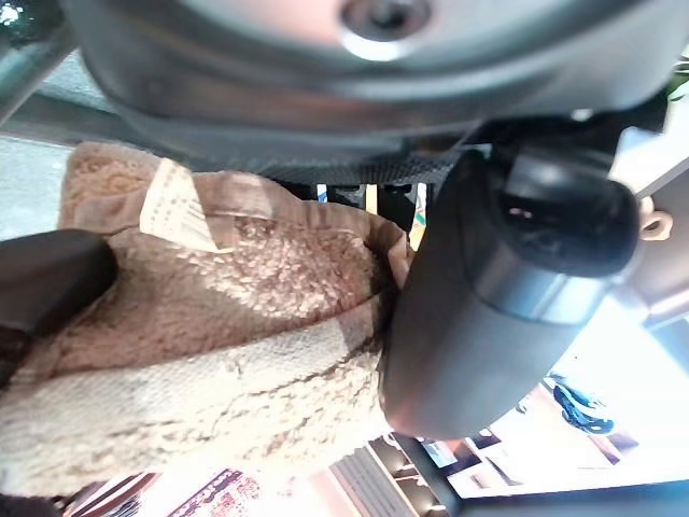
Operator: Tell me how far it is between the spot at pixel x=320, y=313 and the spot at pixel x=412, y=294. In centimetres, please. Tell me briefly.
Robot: Roughly 2.5 centimetres.
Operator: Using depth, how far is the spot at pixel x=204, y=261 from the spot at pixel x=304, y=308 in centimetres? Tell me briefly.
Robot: Roughly 3.2 centimetres.
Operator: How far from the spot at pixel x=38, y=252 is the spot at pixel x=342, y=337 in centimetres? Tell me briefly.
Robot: Around 8.0 centimetres.
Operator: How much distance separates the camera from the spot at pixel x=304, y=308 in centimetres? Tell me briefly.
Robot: About 8.5 centimetres from the camera.
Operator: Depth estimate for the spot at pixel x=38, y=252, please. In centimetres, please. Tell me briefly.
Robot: Maybe 8.0 centimetres.
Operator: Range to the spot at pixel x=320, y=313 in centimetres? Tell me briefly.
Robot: 8.5 centimetres.
